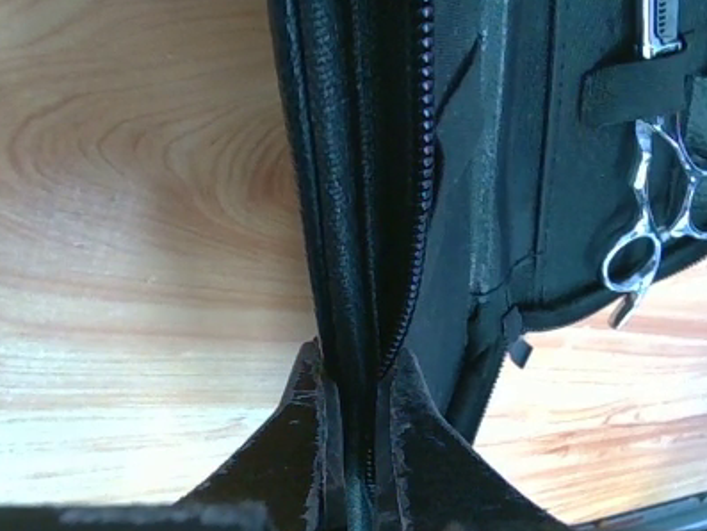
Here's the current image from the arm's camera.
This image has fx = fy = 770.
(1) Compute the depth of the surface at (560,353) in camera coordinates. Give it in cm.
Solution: ~29.1 cm
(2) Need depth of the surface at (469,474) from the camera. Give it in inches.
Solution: ~3.4 in
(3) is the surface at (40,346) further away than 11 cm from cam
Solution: yes
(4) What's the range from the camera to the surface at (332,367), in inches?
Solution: ~4.9 in
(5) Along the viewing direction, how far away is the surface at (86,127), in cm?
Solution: ~15.0 cm
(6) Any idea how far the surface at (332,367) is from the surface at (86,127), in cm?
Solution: ~7.0 cm
